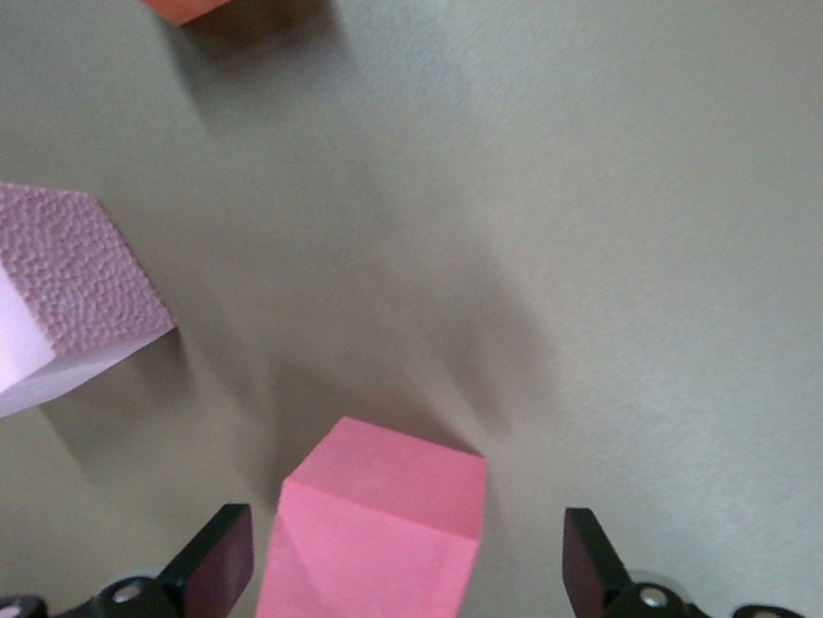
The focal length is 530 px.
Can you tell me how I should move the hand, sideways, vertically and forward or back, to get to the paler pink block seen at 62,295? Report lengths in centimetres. Move the gripper 10.7 cm to the left, 7.4 cm up and 0.4 cm forward.
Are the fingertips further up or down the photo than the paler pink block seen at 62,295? In the photo, the fingertips appear further down.
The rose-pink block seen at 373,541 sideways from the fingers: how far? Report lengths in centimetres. It's 0.9 cm to the left.
